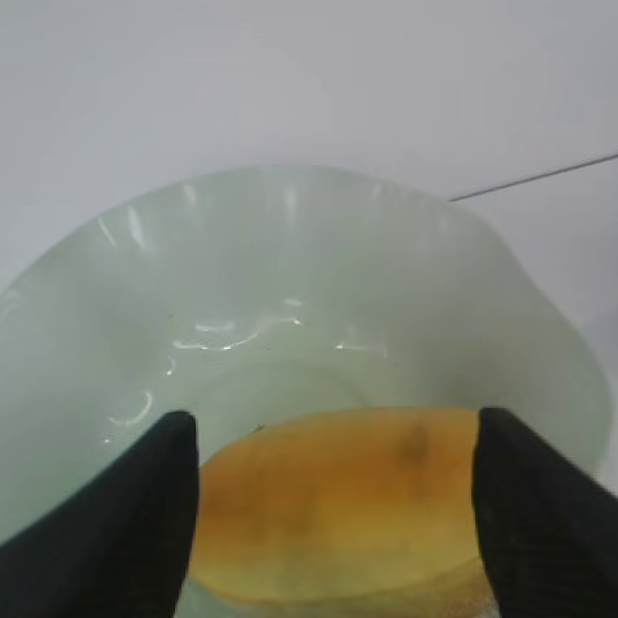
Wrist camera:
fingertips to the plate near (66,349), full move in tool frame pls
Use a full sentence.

In the end effector's own frame, reaching the plate near (66,349) takes a move of 9.6 cm left, 3.1 cm down and 10.5 cm forward.

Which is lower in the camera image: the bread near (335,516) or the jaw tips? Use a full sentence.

The bread near (335,516) is lower in the camera image.

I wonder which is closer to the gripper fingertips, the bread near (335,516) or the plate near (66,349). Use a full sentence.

For the bread near (335,516) versus the plate near (66,349), the item nearer the tool tip is the bread.

